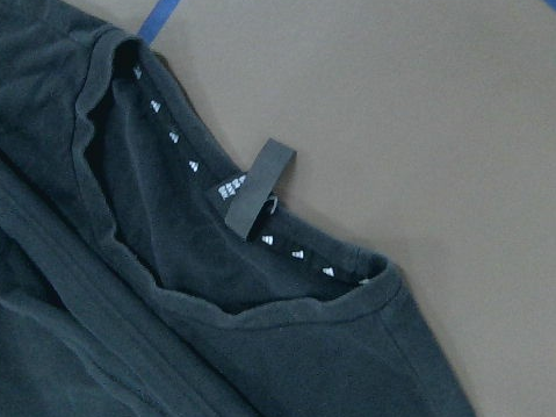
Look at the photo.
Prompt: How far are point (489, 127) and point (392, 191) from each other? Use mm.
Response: approx 55 mm

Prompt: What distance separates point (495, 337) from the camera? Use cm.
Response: Looks like 28.4 cm.

